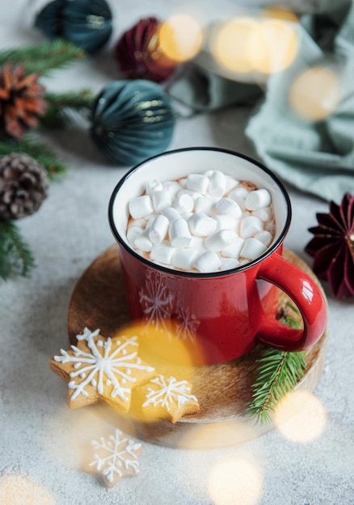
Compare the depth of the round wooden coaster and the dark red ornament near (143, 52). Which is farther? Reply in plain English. Out of the round wooden coaster and the dark red ornament near (143, 52), the one further from the camera is the dark red ornament.
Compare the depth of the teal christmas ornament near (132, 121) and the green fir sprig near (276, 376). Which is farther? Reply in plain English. Out of the teal christmas ornament near (132, 121) and the green fir sprig near (276, 376), the one further from the camera is the teal christmas ornament.
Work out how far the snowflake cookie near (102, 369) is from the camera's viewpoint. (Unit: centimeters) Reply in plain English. The snowflake cookie near (102, 369) lies at roughly 52.2 centimetres from the camera.
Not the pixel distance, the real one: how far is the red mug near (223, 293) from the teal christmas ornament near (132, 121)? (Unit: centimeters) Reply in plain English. A straight line from the red mug near (223, 293) to the teal christmas ornament near (132, 121) would be 21.3 centimetres long.
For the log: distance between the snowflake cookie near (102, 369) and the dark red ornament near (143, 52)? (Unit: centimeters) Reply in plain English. Measured in 3D, the distance from the snowflake cookie near (102, 369) to the dark red ornament near (143, 52) is 30.9 centimetres.
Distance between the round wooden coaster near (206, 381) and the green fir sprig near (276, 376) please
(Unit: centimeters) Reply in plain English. The distance separating the round wooden coaster near (206, 381) and the green fir sprig near (276, 376) is roughly 3.8 centimetres.
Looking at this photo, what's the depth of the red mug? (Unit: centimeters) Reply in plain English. Relative to the camera, the red mug sits at a depth of 49.7 centimetres.
